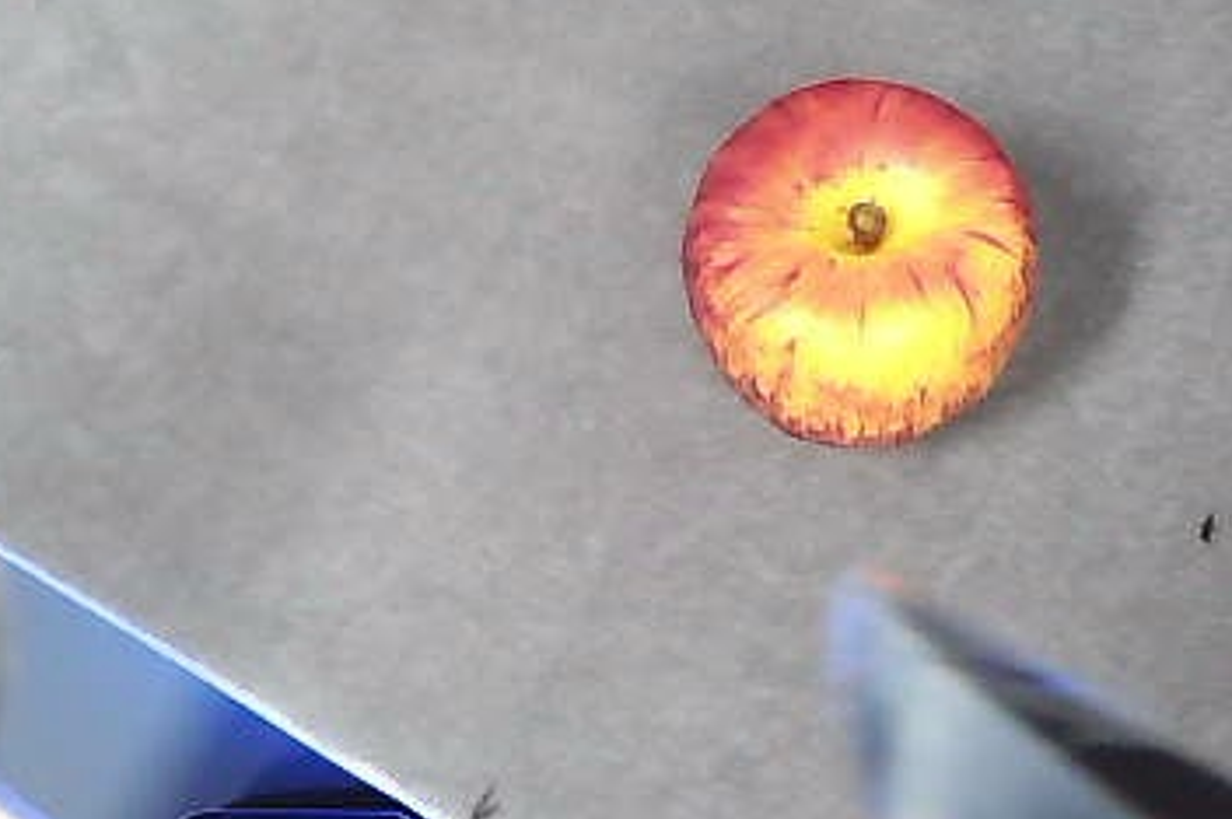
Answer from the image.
The apple seen at (862, 229) is roughly 7cm across.
In this image, the depth of the apple seen at (862, 229) is roughly 31cm.
